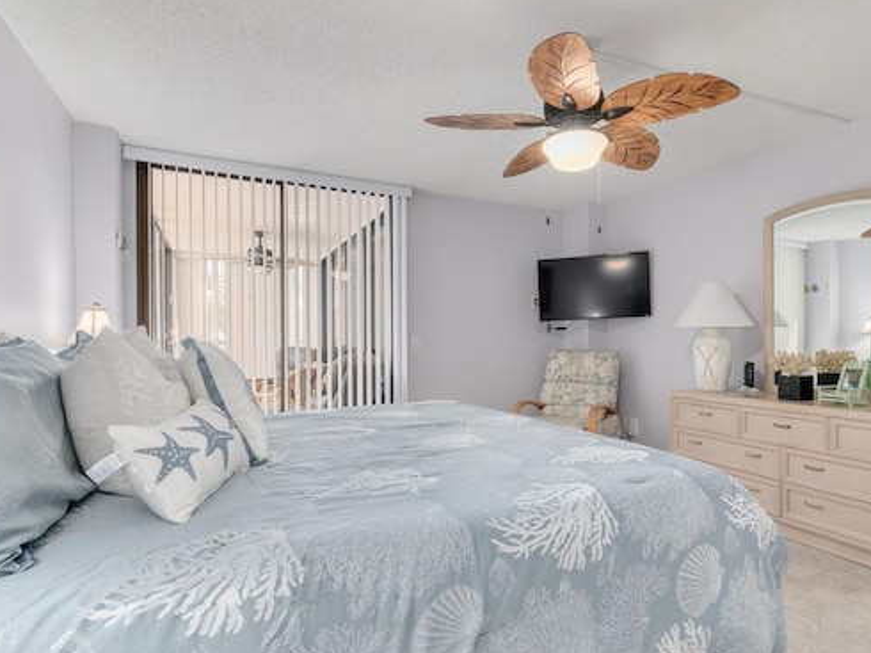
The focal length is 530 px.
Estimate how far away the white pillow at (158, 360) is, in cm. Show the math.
Edge pixels: (130, 329), (185, 387)
True size: about 27.5 cm
Size in pixels = sqrt((185 - 130)^2 + (387 - 329)^2) = 80 px
Distance from the camera = focal length * true size / size in pixels = 530 * 27.5 / 80 = 182.2 cm
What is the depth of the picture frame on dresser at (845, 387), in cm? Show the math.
Edge pixels: (816, 390), (869, 390)
True size: about 30.2 cm
Size in pixels = 869 - 816 = 53 px
Distance from the camera = focal length * true size / size in pixels = 530 * 30.2 / 53 = 302.0 cm
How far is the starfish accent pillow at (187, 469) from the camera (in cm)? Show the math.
Edge pixels: (129, 483), (239, 433)
True size: about 28.6 cm
Size in pixels = sqrt((239 - 129)^2 + (483 - 433)^2) = 121 px
Distance from the camera = focal length * true size / size in pixels = 530 * 28.6 / 121 = 125.3 cm
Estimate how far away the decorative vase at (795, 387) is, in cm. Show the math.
Edge pixels: (776, 386), (814, 386)
True size: about 22.6 cm
Size in pixels = 814 - 776 = 38 px
Distance from the camera = focal length * true size / size in pixels = 530 * 22.6 / 38 = 315.2 cm
